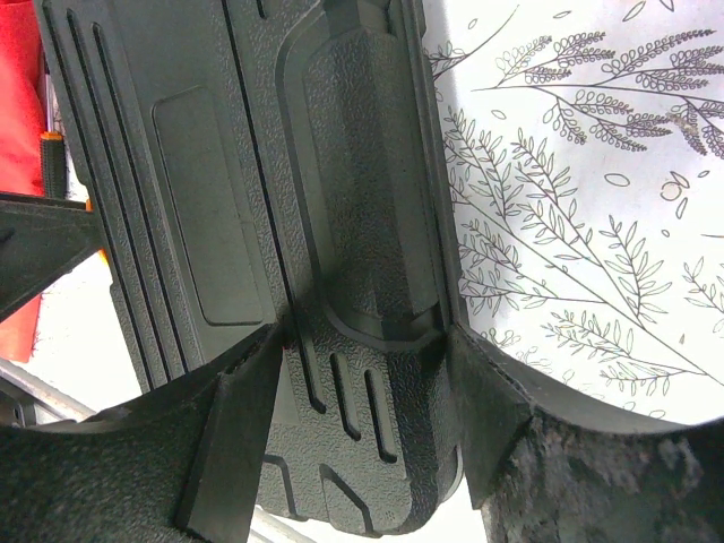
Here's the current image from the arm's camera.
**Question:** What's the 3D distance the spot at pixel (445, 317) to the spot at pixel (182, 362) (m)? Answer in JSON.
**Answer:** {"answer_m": 0.106}

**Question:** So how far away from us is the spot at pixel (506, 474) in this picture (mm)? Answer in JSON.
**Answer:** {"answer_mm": 87}

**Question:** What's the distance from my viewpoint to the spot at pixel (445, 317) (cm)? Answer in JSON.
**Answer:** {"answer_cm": 14.3}

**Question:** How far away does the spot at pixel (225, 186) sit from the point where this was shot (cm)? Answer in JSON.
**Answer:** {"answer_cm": 14.2}

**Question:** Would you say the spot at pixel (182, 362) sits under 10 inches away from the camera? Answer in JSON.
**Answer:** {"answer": true}

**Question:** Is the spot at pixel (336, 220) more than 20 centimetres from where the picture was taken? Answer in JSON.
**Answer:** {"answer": false}

